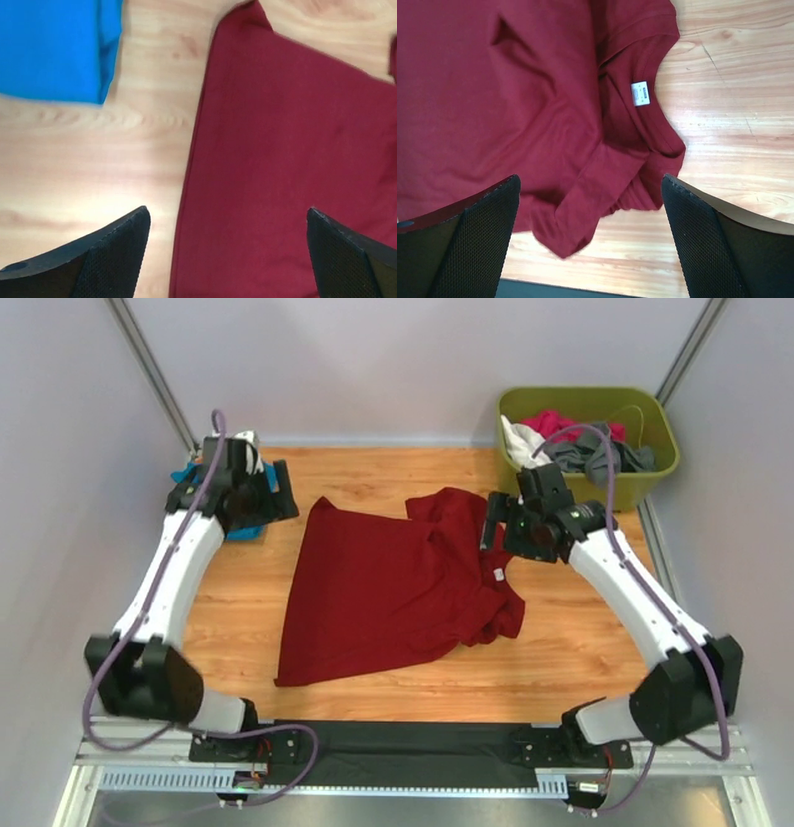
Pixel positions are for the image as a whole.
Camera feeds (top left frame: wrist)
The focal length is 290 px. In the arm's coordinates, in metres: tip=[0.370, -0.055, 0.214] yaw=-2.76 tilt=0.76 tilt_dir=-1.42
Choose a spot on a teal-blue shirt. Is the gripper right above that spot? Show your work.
Teal-blue shirt: at (48, 43)
Where the gripper would land: (192, 174)
Offset right in the image ≈ -0.127 m
Offset up in the image ≈ 0.121 m
Image right, in the arm's axes = (cos(yaw), sin(yaw)) = (cos(-2.76), sin(-2.76)) = (-0.928, -0.372)
Image up, in the arm's axes = (-sin(yaw), cos(yaw)) = (0.372, -0.928)
Move = offset right · image right + offset up · image up = -0.127 · (-0.928, -0.372) + 0.121 · (0.372, -0.928) = (0.163, -0.065) m
New position = tip + move = (0.370, -0.055) + (0.163, -0.065) = (0.533, -0.120) m
Length of the move = √(0.163² + (-0.065)²) = 0.175 m
Lined up (within 0.02 m)? 0.175 ≥ 0.02, so no
